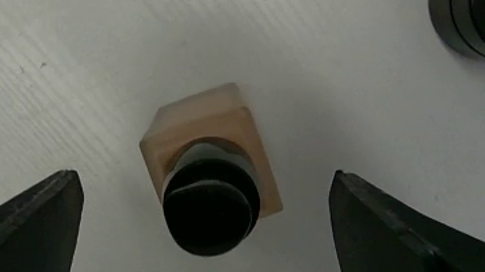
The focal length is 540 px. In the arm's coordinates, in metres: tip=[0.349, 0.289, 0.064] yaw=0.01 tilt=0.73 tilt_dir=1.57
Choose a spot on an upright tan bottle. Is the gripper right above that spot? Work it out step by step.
Upright tan bottle: at (210, 142)
Spot straight below the gripper: (202, 182)
Offset right in the image ~ 0.002 m
Offset up in the image ~ 0.015 m
Image right, in the arm's axes = (cos(yaw), sin(yaw)) = (cos(0.01), sin(0.01)) = (1.000, 0.010)
Image up, in the arm's axes = (-sin(yaw), cos(yaw)) = (-0.010, 1.000)
Move = offset right * image right + offset up * image up = 0.002 * (1.000, 0.010) + 0.015 * (-0.010, 1.000) = (0.002, 0.015) m
Target = tip + move = (0.349, 0.289) + (0.002, 0.015) = (0.351, 0.304) m
Distance to move = sqrt(0.002**2 + 0.015**2) = 0.015 m
Lined up (within 0.02 m)? 0.015 < 0.02, so yes
